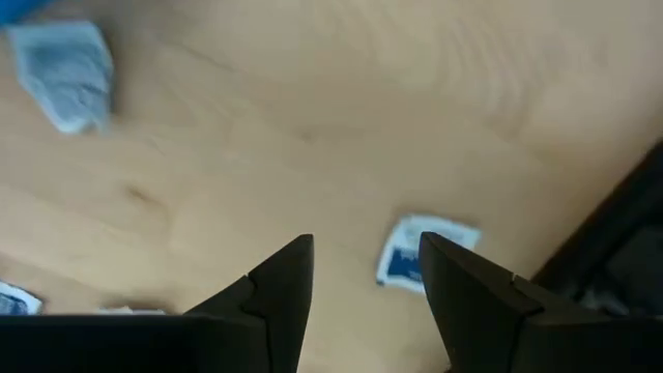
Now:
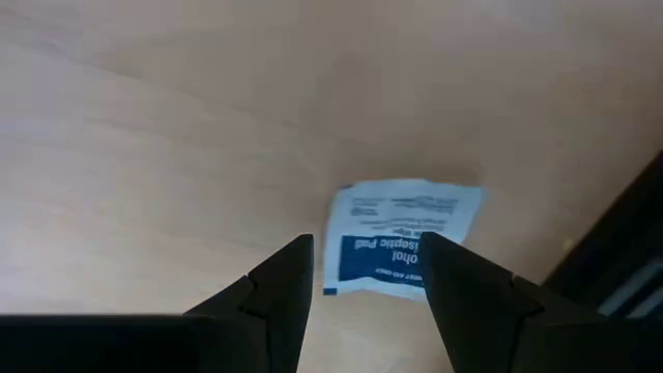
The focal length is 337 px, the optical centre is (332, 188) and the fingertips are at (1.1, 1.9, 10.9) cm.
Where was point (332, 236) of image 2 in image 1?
[388, 249]
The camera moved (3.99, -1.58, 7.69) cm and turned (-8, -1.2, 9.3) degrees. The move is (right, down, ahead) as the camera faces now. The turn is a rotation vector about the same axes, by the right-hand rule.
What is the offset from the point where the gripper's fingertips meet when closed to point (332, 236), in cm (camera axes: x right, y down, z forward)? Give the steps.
Same point in image 1: (388, 249)
Lens distortion: small
Without the rotation = (388, 249) rotated by (8, 1.2, -9.3) degrees = (400, 191)
Parallax in x = 400 - 332 = 68 px
Pixels from centre = 400 - 332 = 68 px
Depth = (focal length * move right - pixels from centre * move ahead) / parallax = (337 * 3.99 - 68 * 7.69) / 68 = (1344.63 - 522.92) / 68 = 821.71 / 68 = 12.1 cm
Right of the camera = (x - centre x) * depth / focal length = (332 - 332) * 12.1 / 337 = 0.0 cm
Down from the camera = (y - centre y) * depth / focal length = (236 - 188) * 12.1 / 337 = 1.7 cm
Offset = (right, down, depth) - fingertips = (0.0, 1.7, 12.1) - (1.1, 1.9, 10.9) = (-1.1, -0.2, 1.2) cm
Would the fingertips close on that exact spot? maybe
